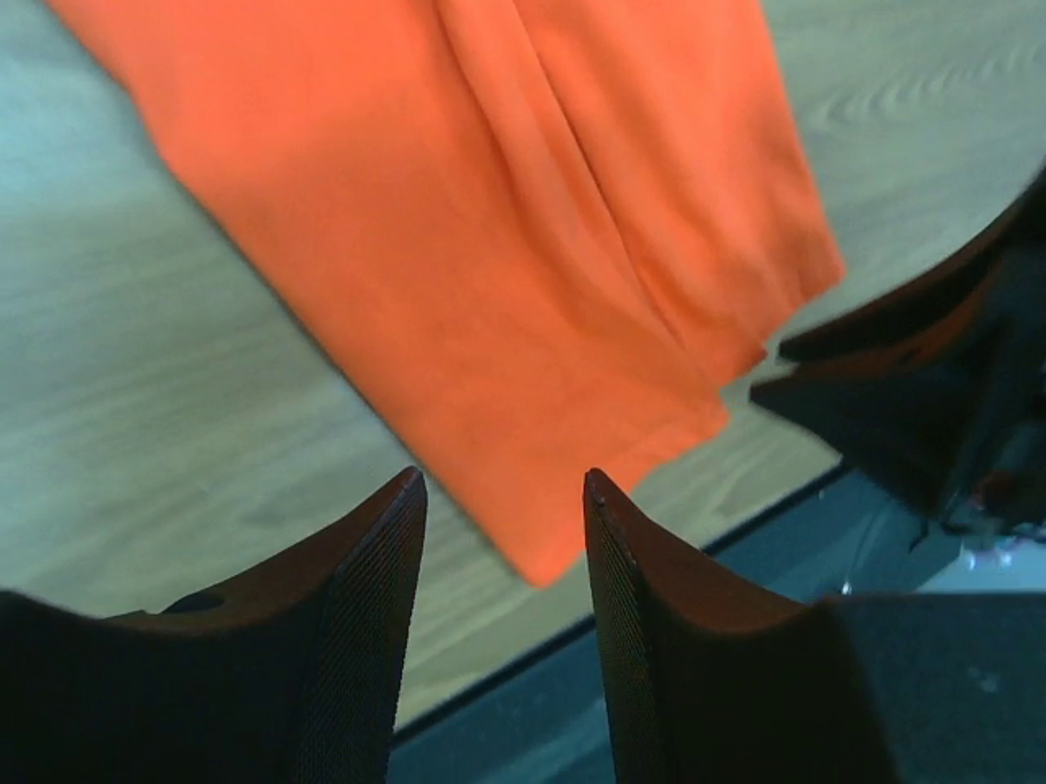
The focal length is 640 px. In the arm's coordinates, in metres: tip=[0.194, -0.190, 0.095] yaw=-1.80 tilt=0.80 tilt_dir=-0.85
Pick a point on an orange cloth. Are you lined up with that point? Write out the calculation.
Orange cloth: pixel (540, 216)
Spot straight below the gripper: (391, 407)
Offset right in the picture ≈ 0.052 m
Offset up in the picture ≈ 0.062 m
Picture right, in the arm's axes = (cos(yaw), sin(yaw)) = (cos(-1.80), sin(-1.80)) = (-0.227, -0.974)
Picture up, in the arm's axes = (-sin(yaw), cos(yaw)) = (0.974, -0.227)
Move = offset right × picture right + offset up × picture up = 0.052 × (-0.227, -0.974) + 0.062 × (0.974, -0.227) = (0.049, -0.065) m
Target = tip + move = (0.194, -0.190) + (0.049, -0.065) = (0.243, -0.255) m
Length of the move = √(0.049² + (-0.065)²) = 0.081 m
Lined up (within 0.02 m)? 0.081 ≥ 0.02, so no
